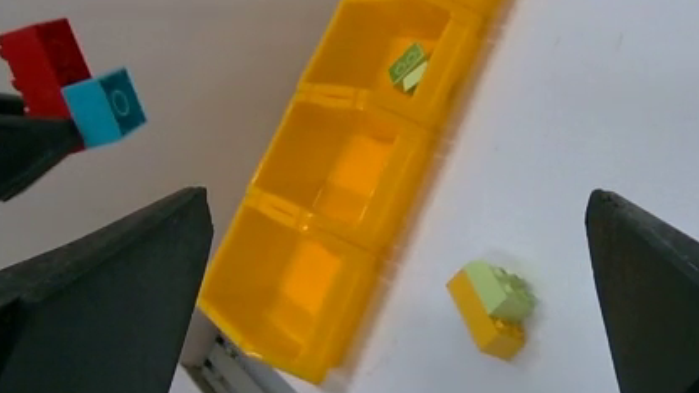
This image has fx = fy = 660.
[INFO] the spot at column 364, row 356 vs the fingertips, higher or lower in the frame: lower
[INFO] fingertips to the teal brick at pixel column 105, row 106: 21.9 cm
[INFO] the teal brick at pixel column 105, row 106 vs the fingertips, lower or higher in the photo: higher
